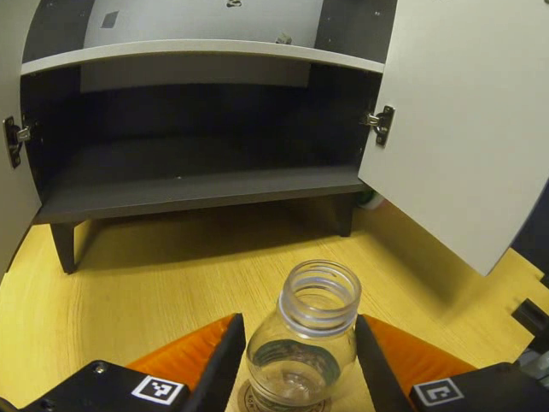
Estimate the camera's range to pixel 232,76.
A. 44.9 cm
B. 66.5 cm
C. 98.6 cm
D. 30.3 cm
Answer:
A. 44.9 cm
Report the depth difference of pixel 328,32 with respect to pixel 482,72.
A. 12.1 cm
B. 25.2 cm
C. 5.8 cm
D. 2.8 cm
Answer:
B. 25.2 cm
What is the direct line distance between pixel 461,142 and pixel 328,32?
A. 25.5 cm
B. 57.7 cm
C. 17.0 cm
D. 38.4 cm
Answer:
D. 38.4 cm
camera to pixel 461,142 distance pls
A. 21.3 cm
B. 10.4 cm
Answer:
A. 21.3 cm
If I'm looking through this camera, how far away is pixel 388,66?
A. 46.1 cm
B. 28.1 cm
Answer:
B. 28.1 cm
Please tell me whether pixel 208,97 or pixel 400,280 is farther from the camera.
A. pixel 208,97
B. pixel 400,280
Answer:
A. pixel 208,97
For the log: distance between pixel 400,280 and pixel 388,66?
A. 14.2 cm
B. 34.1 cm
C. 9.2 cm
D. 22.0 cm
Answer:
B. 34.1 cm
